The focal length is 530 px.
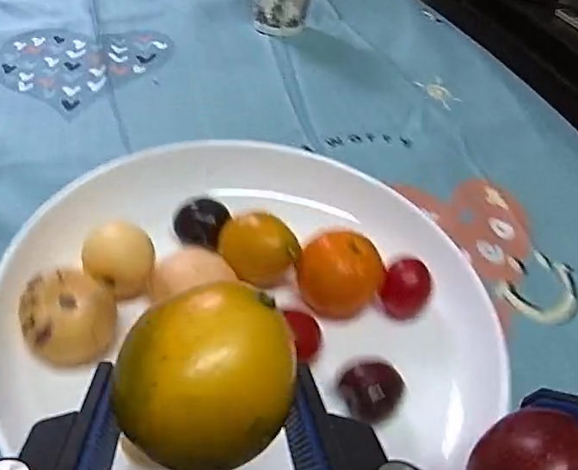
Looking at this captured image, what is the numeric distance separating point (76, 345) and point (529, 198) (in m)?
0.351

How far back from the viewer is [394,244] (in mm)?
315

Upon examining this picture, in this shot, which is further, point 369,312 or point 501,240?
point 501,240

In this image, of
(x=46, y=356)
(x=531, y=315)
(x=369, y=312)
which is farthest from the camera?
(x=531, y=315)

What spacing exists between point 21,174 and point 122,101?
4.37 inches

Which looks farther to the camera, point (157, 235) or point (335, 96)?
point (335, 96)

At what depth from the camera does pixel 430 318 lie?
29.0cm

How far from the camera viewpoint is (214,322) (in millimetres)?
99

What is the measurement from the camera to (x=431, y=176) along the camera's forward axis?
0.394 metres

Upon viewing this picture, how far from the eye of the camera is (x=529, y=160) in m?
0.429

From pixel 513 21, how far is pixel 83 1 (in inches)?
40.25

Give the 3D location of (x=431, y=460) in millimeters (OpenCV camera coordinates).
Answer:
(72, 106, 232)

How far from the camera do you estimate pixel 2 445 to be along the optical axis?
17.0cm

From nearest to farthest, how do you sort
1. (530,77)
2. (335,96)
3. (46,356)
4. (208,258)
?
(46,356) → (208,258) → (335,96) → (530,77)

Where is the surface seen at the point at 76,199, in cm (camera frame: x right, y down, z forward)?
(-11.4, -2.0, 26.9)

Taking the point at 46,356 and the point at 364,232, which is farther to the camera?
the point at 364,232

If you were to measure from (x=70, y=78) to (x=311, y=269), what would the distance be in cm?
28.4

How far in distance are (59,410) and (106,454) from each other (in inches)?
5.50

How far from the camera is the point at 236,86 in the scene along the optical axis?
1.429 feet

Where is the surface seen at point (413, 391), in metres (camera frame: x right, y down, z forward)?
(0.066, 0.079, 0.261)

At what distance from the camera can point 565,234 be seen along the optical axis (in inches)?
14.85

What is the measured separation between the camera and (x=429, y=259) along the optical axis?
0.304 m

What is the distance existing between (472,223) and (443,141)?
90mm
